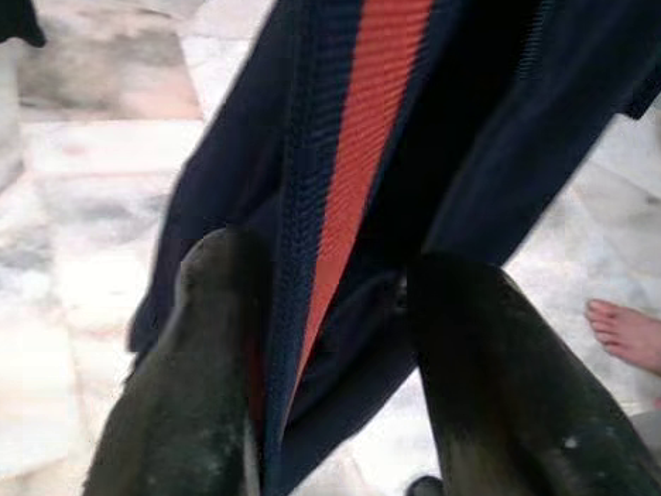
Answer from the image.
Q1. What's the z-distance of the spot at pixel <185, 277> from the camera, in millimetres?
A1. That's 80 mm.

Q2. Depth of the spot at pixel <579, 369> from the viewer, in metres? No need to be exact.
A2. It's roughly 0.07 m from the lens.

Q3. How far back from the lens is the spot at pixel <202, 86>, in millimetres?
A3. That's 1054 mm.

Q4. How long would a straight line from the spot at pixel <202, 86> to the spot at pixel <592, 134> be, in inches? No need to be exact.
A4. It comes to 41 in.

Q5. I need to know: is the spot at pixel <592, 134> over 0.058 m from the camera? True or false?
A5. true

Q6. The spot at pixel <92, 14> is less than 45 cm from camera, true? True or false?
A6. false

